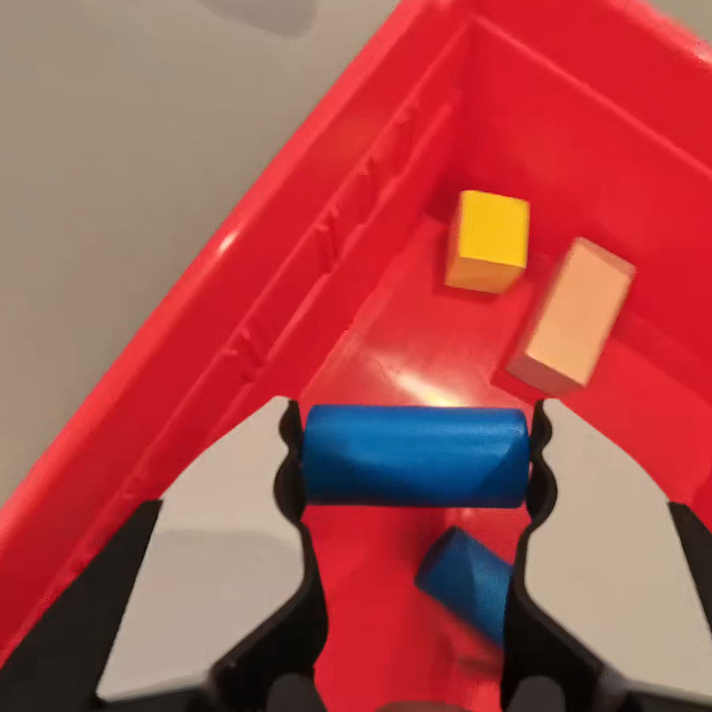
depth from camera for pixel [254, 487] Approximately 3.6 in.
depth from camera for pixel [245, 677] Approximately 2.4 in.
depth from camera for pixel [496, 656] Approximately 7.0 in.
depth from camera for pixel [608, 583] Approximately 2.5 in.
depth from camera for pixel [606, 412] Approximately 8.4 in.
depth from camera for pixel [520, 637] Approximately 2.5 in.
